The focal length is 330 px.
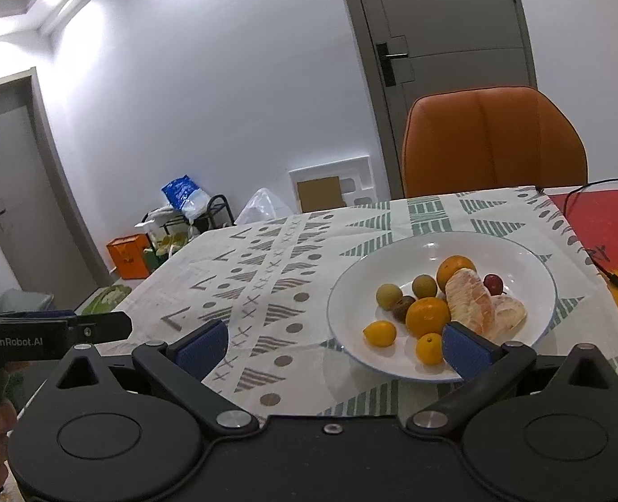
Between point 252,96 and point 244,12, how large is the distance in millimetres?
512

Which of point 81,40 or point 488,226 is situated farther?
point 81,40

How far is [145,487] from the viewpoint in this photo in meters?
0.04

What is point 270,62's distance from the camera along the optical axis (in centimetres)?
160.3

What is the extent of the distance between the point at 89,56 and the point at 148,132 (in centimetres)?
89.4

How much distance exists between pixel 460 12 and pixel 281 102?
1.08 m

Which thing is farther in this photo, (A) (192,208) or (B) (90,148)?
(B) (90,148)

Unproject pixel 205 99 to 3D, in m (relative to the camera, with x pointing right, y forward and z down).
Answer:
(-0.632, 1.797, -0.899)

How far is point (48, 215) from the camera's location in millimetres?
2126

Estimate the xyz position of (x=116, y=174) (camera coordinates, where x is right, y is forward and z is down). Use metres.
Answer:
(-1.504, 2.239, -0.575)

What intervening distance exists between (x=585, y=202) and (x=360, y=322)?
16.48 inches

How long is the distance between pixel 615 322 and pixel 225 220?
209.8 centimetres

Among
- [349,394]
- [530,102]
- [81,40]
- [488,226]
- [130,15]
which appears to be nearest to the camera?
[349,394]

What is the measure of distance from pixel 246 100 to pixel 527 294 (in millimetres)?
1826

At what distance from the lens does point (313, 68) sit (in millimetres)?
1563

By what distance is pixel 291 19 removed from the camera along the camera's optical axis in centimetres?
145.3

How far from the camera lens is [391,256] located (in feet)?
1.18

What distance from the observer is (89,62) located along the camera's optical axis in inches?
71.61

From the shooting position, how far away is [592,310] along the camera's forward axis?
0.707ft

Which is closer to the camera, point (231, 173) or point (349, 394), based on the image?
point (349, 394)

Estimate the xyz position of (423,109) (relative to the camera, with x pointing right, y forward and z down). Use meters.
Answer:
(0.269, 0.711, -0.338)

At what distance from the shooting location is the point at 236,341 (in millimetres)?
354

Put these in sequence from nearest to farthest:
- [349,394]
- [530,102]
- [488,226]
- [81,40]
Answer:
[349,394] < [488,226] < [530,102] < [81,40]
